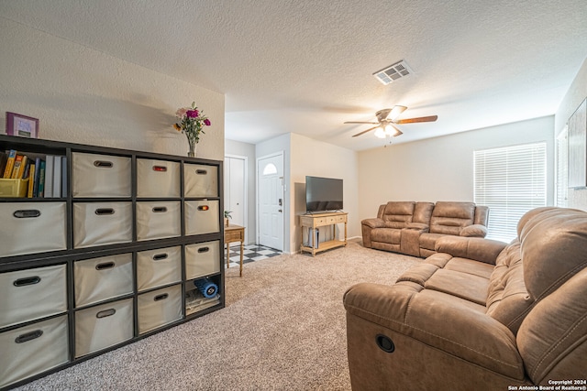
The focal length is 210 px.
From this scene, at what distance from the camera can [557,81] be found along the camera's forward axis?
2316mm

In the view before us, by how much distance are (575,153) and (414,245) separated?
7.88 feet

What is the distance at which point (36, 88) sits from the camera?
1.58 m

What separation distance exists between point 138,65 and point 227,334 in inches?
101

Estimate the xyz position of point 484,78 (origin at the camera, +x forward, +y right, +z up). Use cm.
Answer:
(224, 202, 124)

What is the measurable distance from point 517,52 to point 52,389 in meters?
4.20

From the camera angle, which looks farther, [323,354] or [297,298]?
[297,298]

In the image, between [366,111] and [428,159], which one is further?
[428,159]

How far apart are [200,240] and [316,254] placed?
264 centimetres

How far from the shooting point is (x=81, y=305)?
4.81 feet

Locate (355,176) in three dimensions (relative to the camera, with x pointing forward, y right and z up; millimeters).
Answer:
(5816, 1696, 528)

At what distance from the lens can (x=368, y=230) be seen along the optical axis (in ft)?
15.1

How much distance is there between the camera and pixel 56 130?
5.45 feet

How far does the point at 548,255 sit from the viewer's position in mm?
793

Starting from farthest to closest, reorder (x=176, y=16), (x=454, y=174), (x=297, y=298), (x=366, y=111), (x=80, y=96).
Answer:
1. (x=454, y=174)
2. (x=366, y=111)
3. (x=297, y=298)
4. (x=80, y=96)
5. (x=176, y=16)

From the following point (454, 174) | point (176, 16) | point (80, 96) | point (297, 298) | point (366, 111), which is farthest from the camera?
point (454, 174)

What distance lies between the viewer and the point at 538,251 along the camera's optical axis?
2.76 ft

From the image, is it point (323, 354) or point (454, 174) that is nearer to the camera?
point (323, 354)

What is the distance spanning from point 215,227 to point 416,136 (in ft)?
14.5

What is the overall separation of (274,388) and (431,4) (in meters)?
2.60

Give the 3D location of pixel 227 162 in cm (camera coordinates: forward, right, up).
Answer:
(457, -141, 71)

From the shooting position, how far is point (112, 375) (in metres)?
1.37

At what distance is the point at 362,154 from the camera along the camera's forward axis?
5.81 meters
